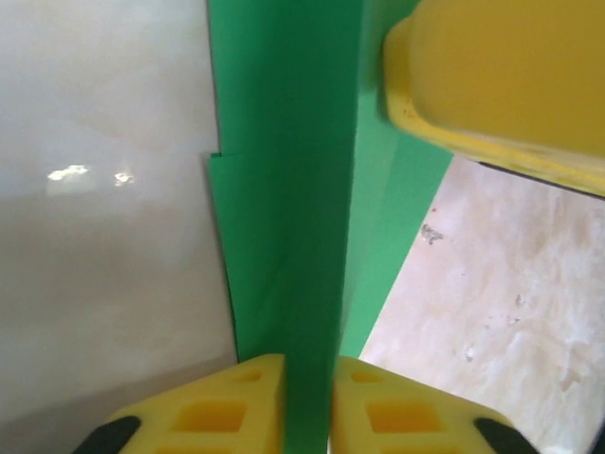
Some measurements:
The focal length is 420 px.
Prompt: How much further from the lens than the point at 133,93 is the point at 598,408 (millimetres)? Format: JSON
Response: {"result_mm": 212}

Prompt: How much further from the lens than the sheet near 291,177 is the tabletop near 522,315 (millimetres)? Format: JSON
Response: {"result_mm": 104}

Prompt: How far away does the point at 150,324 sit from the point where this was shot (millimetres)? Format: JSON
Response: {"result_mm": 78}

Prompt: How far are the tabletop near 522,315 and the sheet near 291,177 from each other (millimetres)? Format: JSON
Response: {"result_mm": 155}

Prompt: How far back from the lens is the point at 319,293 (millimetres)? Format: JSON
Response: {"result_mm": 89}

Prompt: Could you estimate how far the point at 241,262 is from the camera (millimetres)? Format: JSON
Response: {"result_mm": 86}

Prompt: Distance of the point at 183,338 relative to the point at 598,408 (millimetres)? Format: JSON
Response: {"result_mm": 323}

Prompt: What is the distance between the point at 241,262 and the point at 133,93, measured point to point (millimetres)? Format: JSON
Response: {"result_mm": 38}

